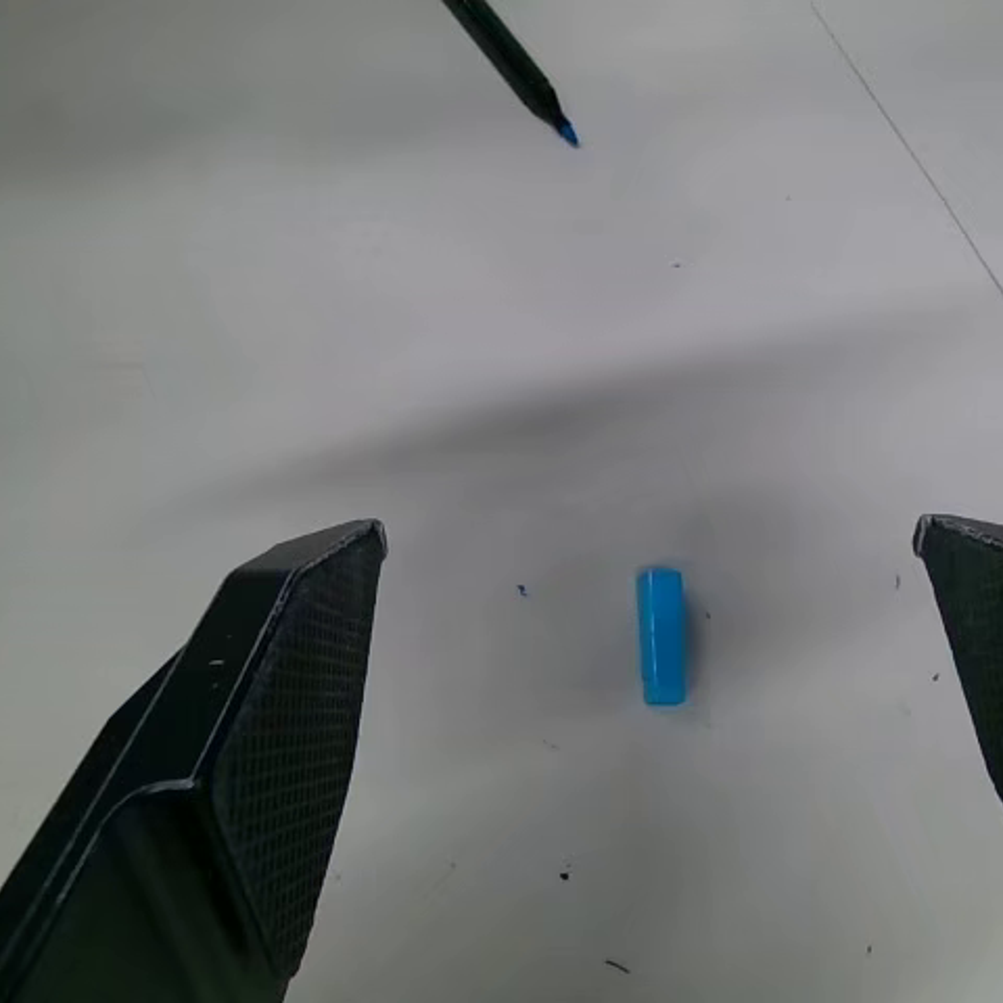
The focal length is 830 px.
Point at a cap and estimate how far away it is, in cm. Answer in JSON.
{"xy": [663, 634], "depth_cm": 20.2}
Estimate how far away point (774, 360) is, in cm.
26.4
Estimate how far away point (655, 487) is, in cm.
23.0
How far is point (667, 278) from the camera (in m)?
0.269
